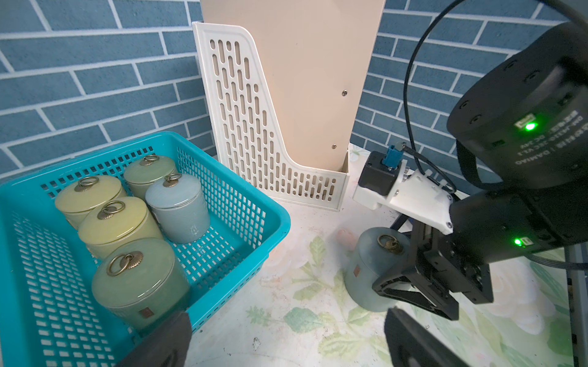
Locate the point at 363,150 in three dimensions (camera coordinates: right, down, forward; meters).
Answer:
(0.224, -0.124, 0.609)

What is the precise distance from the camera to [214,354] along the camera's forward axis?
0.819ft

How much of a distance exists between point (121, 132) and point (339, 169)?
44.2 centimetres

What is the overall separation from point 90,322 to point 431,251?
0.373 metres

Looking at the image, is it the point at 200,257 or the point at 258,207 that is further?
the point at 200,257

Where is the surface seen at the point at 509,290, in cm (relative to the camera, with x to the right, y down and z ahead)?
(35.5, 14.1, 32.7)

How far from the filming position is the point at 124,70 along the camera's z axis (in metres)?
0.370

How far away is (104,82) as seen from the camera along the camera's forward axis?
36.0 cm

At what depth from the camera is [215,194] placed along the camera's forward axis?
0.365 m

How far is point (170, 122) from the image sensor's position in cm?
46.6

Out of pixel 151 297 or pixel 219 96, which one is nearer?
pixel 151 297

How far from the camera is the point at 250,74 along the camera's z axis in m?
0.299

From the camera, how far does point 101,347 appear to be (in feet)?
0.736

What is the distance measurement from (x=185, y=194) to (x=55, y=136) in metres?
0.262

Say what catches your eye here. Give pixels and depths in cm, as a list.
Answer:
- cream-white slotted plastic file holder (248, 127): 35.4 cm
- shallow teal-blue perforated plastic basket (223, 190): 34.5 cm

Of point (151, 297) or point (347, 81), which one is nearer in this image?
point (151, 297)

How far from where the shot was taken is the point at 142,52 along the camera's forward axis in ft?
1.233

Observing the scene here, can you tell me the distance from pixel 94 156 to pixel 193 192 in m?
0.195
